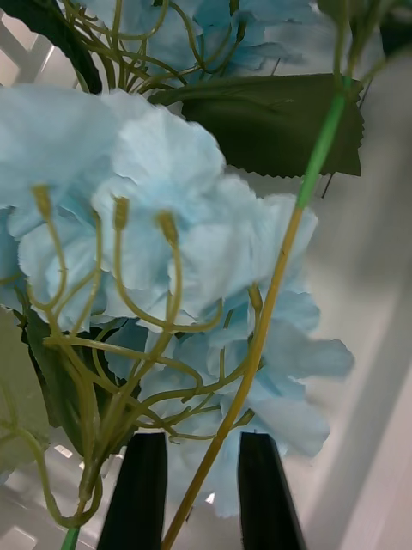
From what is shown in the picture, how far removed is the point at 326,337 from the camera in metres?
0.170

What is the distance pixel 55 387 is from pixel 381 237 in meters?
0.163

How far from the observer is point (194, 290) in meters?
0.093

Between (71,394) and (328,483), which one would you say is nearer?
(71,394)

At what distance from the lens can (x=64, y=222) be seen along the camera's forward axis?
94 mm

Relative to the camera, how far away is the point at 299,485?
162 mm

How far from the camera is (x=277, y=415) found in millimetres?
123

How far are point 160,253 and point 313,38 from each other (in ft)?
0.569

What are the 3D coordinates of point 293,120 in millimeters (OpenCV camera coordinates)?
(46, -78, 170)

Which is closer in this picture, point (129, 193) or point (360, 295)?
point (129, 193)

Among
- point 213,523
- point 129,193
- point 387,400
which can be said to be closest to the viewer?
point 129,193

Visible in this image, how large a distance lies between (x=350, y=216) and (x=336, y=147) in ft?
0.120

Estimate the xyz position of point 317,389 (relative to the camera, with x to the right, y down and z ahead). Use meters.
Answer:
(0.056, 0.057, 0.167)

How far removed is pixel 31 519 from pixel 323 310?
179 millimetres

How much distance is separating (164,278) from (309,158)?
120 mm

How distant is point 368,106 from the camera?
0.591 ft

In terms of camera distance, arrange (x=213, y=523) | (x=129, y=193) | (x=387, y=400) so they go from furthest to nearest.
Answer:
(x=213, y=523) > (x=387, y=400) > (x=129, y=193)

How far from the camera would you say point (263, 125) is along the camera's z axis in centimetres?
17.4

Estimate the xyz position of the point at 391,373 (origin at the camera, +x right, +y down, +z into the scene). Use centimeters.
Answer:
(8.5, 4.4, 15.0)

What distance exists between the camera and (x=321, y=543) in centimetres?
14.4

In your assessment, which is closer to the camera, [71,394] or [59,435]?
[71,394]

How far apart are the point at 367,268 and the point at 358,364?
49 mm

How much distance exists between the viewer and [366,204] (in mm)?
176
